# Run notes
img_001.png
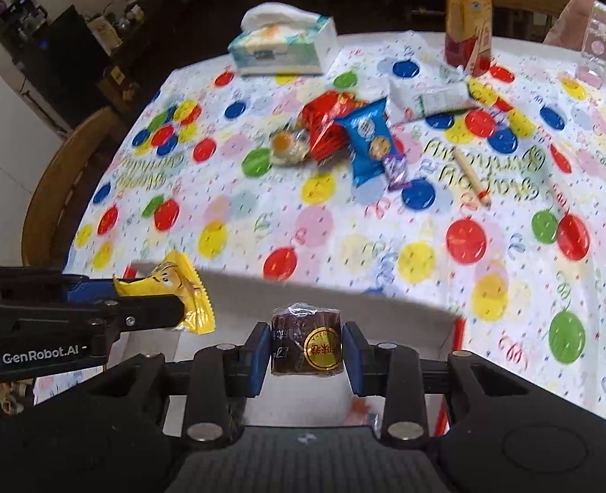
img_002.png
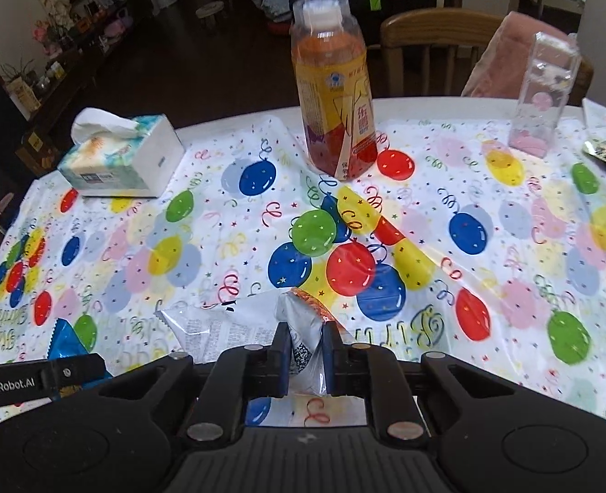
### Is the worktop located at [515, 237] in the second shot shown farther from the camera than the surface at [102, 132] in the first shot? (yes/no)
no

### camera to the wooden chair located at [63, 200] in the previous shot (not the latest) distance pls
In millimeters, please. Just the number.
621

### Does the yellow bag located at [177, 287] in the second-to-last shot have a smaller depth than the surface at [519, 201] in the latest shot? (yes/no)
yes

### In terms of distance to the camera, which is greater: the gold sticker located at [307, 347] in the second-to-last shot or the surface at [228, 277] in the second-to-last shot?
surface at [228, 277] in the second-to-last shot

